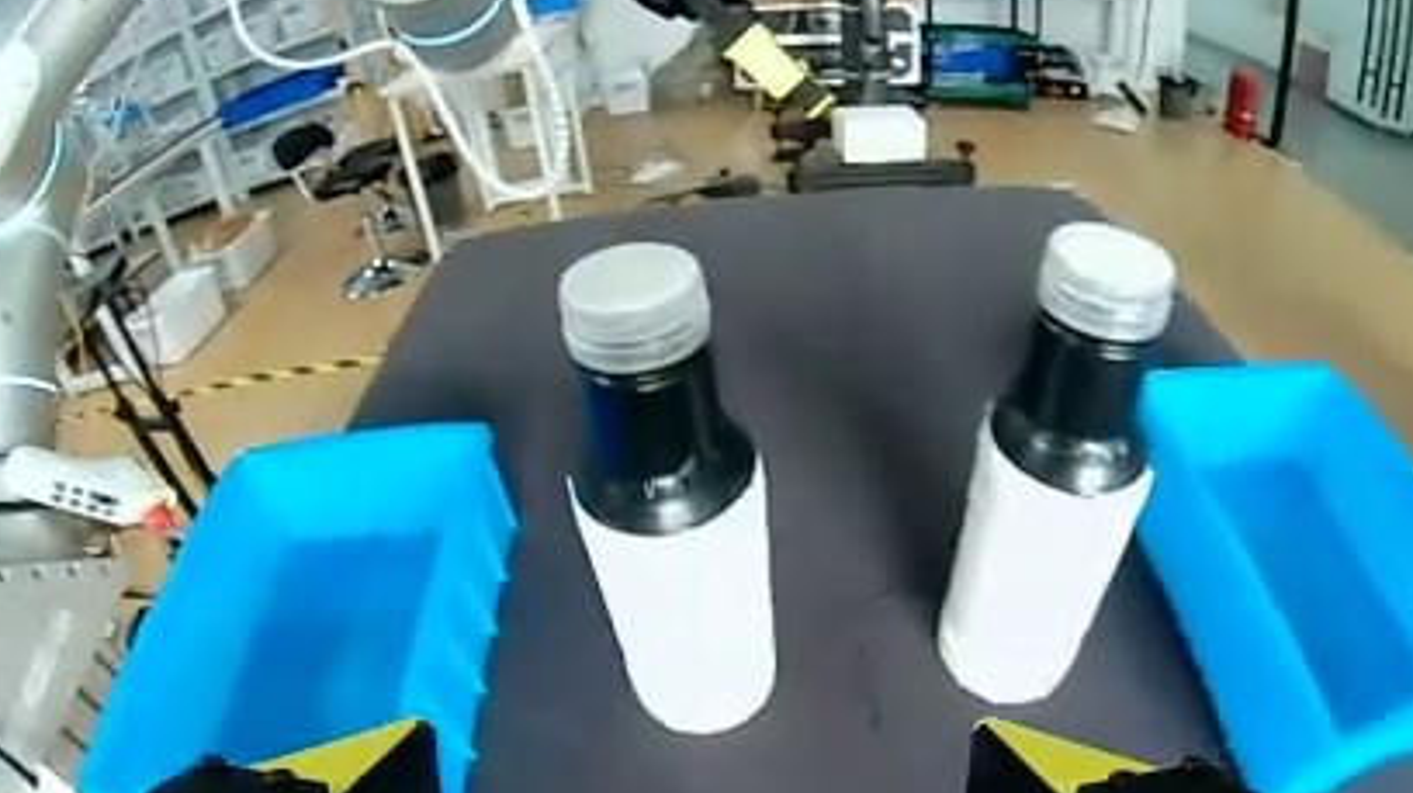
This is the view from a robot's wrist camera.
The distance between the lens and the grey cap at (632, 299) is 18 centimetres.
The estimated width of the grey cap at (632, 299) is 4 centimetres.
